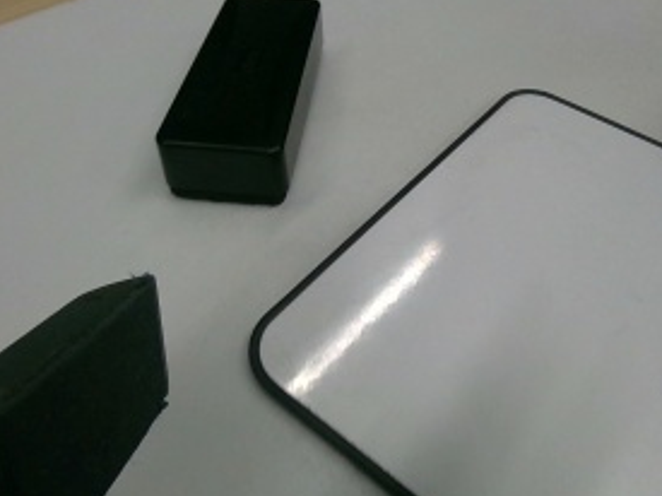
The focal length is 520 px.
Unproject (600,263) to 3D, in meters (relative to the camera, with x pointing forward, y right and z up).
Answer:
(0.194, 0.104, -0.006)

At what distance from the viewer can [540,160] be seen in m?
0.233

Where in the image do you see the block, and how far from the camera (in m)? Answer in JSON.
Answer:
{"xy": [244, 90], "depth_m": 0.224}

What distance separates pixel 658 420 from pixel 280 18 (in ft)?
0.770

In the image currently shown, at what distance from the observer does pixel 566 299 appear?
7.23 inches

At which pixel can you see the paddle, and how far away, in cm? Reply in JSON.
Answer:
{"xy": [583, 321], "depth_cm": 17.8}

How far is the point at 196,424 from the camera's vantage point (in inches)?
6.30

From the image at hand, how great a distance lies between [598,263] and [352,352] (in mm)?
103

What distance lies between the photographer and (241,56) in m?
0.240

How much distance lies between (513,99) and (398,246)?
0.391ft

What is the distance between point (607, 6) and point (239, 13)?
0.245m

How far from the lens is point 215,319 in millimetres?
185

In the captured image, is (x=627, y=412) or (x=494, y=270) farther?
(x=494, y=270)

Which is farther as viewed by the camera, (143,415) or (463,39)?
(463,39)

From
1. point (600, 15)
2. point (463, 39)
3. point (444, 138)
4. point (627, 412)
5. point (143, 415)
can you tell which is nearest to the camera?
point (143, 415)

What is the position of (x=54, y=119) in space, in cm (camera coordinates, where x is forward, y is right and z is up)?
(25.6, -12.9, 6.0)

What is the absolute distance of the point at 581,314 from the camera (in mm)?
179

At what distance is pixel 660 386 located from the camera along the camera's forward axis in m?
0.161

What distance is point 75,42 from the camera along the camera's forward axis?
30.1 cm
